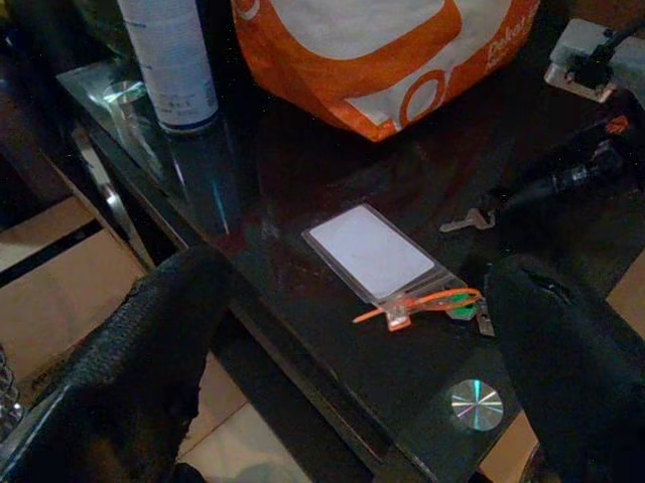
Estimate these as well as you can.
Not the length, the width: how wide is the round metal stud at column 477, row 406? 2.8 cm
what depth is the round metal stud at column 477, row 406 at 23.2 cm
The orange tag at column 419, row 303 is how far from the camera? 25.6 cm
